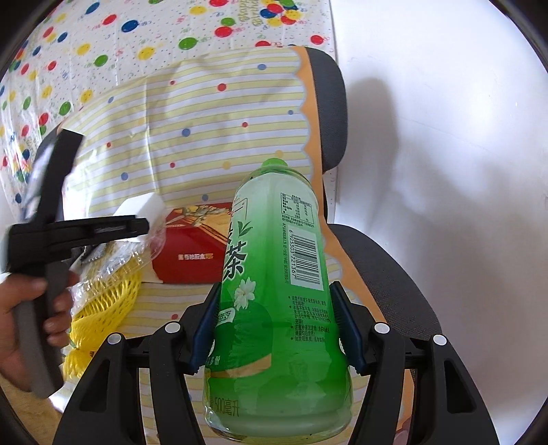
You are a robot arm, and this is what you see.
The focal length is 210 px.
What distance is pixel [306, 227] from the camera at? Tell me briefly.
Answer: Around 12.2 centimeters.
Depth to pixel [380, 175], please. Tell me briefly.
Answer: Around 55.5 centimeters.
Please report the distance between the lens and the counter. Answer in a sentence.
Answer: I can't find the counter in this picture.
